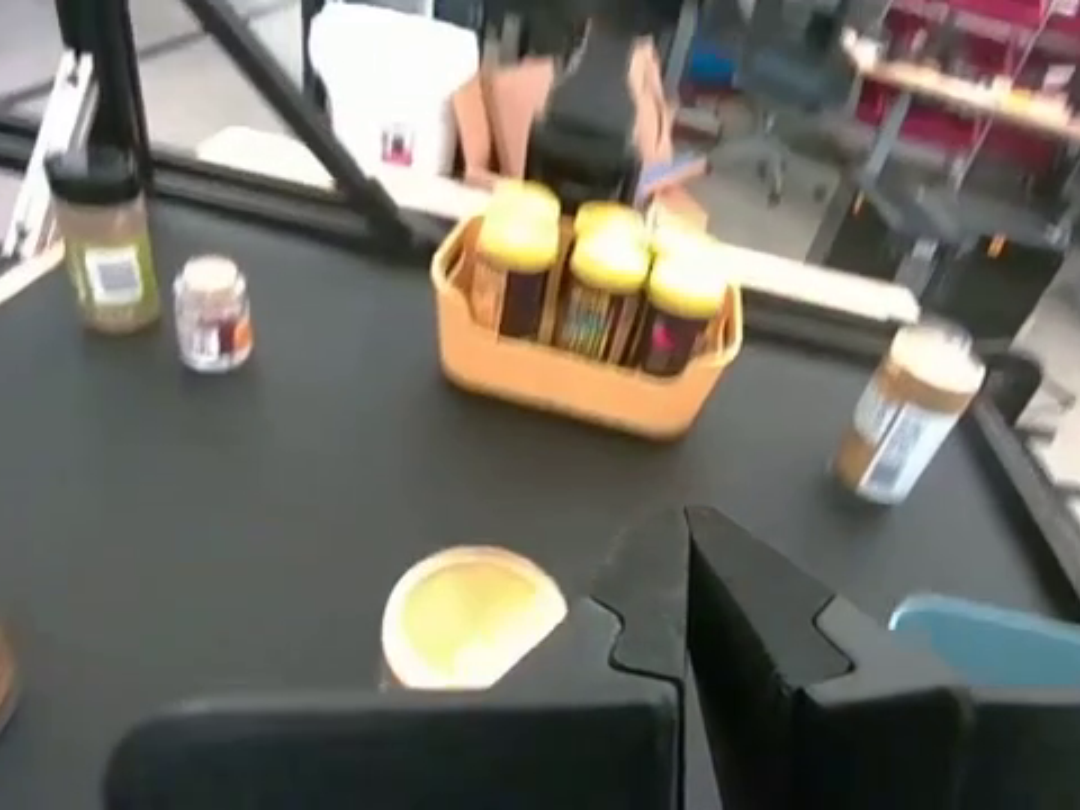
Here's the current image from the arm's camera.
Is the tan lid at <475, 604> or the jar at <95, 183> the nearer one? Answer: The tan lid
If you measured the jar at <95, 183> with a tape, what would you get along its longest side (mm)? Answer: Around 108 millimeters
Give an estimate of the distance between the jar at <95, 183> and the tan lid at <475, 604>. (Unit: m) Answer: Around 0.355 meters
